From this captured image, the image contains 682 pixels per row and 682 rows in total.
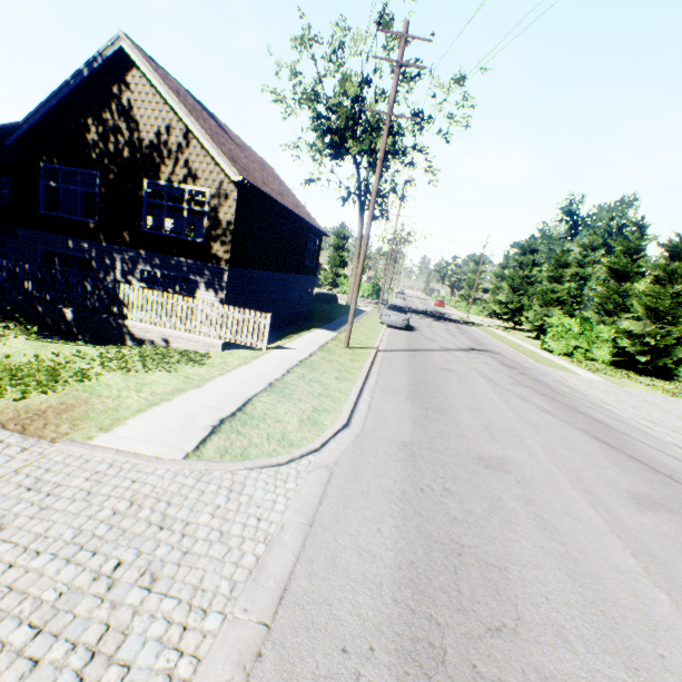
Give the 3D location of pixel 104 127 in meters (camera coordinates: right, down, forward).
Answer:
(-9.67, -8.70, 14.58)

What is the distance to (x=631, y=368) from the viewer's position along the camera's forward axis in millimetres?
26629

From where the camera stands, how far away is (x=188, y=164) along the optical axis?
14.2 metres

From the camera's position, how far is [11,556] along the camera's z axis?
316cm

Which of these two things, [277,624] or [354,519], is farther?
[354,519]

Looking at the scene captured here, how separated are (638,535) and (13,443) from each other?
29.9 feet

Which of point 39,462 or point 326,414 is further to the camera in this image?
point 326,414

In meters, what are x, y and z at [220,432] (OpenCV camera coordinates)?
(-2.02, 1.54, 5.97)

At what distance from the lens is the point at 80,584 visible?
3.02m

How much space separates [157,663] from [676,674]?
4.55 meters

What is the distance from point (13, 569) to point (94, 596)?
790 millimetres

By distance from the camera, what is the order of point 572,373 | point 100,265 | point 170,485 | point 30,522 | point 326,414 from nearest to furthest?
point 30,522 < point 170,485 < point 326,414 < point 100,265 < point 572,373

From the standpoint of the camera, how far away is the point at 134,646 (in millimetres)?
2645

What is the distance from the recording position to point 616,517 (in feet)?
18.9

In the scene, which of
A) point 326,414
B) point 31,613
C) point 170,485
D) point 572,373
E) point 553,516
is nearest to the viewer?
point 31,613

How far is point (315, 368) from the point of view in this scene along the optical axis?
1088 centimetres

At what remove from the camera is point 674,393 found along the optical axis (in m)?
19.2

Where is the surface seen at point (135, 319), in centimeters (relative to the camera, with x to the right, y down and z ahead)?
(-747, -75, 1290)

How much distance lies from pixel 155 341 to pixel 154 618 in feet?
37.4

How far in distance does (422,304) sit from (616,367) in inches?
2017

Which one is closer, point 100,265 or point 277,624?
point 277,624

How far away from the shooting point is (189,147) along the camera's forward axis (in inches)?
555

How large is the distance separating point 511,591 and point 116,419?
6.01m
